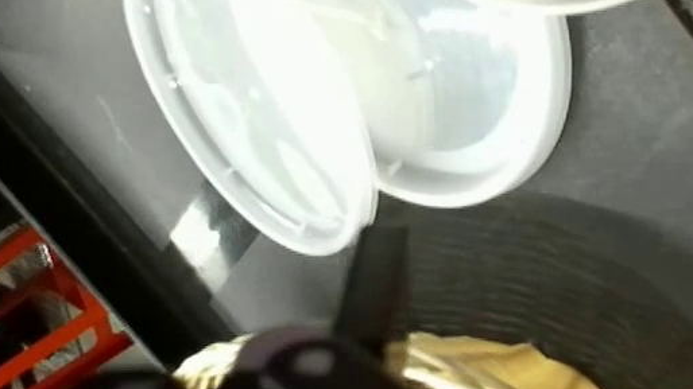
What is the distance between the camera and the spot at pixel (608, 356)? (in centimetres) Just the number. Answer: 29.9
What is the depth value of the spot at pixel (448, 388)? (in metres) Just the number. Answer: 0.265
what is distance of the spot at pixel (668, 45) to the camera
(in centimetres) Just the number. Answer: 22.9
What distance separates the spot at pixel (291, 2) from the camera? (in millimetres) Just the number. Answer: 289
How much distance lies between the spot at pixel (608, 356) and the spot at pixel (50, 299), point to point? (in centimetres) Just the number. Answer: 244.7
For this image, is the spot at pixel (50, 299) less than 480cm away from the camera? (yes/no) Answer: Yes
